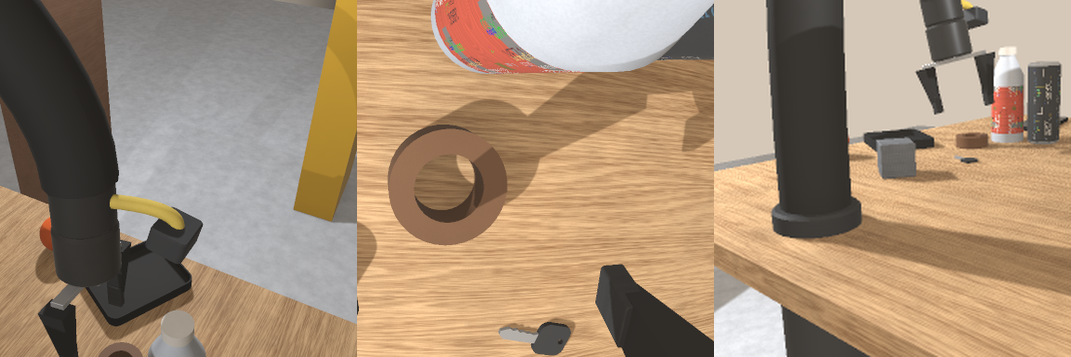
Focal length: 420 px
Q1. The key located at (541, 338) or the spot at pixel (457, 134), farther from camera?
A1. Of the key located at (541, 338) and the spot at pixel (457, 134), the one sitting further away is the key located at (541, 338).

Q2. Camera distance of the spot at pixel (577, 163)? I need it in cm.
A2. From where the picture was taken, the spot at pixel (577, 163) is about 22.6 cm away.

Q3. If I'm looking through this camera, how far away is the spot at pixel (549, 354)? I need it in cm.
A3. The depth of the spot at pixel (549, 354) is 24.8 cm.

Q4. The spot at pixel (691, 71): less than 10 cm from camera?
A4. no

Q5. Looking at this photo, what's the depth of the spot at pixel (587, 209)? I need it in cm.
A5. The spot at pixel (587, 209) has a depth from the camera of 23.5 cm.

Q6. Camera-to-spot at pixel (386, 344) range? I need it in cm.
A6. The camera depth at the spot at pixel (386, 344) is 21.1 cm.

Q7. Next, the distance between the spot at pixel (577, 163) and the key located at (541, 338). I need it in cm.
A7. The 3D distance between the spot at pixel (577, 163) and the key located at (541, 338) comes to 10.7 cm.

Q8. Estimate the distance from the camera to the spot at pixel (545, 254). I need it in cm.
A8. Seen from the camera, the spot at pixel (545, 254) lies at a depth of 23.2 cm.

